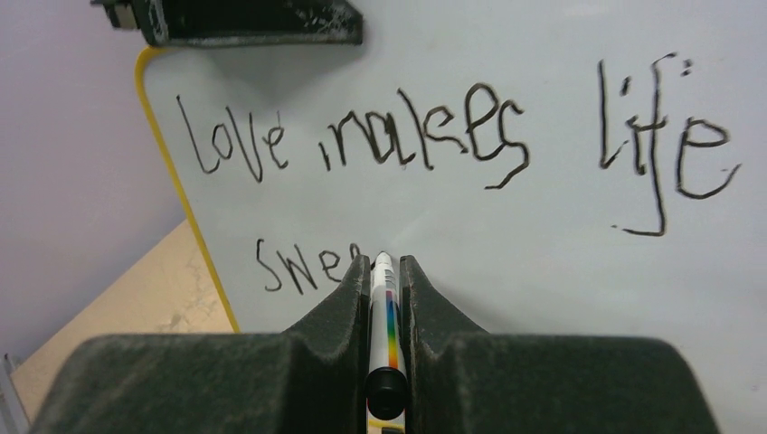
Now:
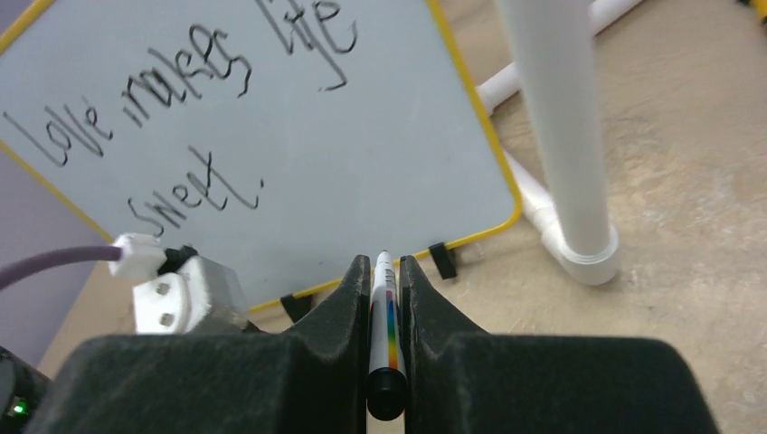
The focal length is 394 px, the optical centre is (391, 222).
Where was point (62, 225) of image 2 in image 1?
[148, 197]
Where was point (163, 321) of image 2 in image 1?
out of view
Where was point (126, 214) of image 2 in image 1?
[247, 251]
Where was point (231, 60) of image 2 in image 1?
[506, 142]
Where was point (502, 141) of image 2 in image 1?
hidden
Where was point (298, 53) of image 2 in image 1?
[615, 171]
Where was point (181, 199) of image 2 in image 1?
[324, 267]
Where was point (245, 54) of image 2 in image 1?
[533, 144]
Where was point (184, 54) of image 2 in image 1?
[443, 112]
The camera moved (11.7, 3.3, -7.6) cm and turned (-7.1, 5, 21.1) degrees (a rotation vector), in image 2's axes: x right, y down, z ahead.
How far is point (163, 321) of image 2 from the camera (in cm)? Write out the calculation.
Same point in image 1: out of view, so can't triangulate
Depth ≈ 17.4 cm
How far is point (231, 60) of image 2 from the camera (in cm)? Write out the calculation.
Same point in image 1: (506, 142)
Lens distortion: small
Without the rotation = (506, 142) rotated by (7.1, -5, -21.1) degrees = (428, 61)
Disparity in x = 428 − 231 = 197 px
Pixels from centre = 428 − 391 = 37 px
Depth = (focal length × move right − pixels from centre × move ahead) / disparity = (394 × 11.7 − 37 × (-7.6)) / 197 = (4609.8 − (-281.2)) / 197 = 4891 / 197 = 24.8 cm
